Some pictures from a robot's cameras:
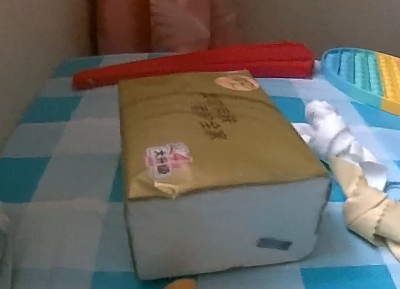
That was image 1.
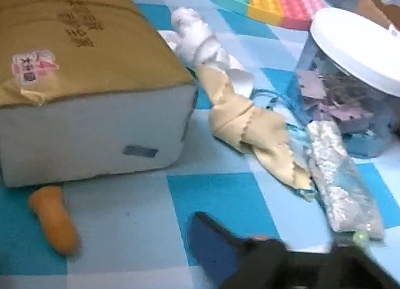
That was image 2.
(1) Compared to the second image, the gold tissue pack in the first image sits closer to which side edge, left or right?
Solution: Right
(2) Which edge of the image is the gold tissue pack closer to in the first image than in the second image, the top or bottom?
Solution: Bottom
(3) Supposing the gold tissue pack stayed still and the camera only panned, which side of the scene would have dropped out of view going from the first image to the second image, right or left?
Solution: Left
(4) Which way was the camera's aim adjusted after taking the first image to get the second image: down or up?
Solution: Down
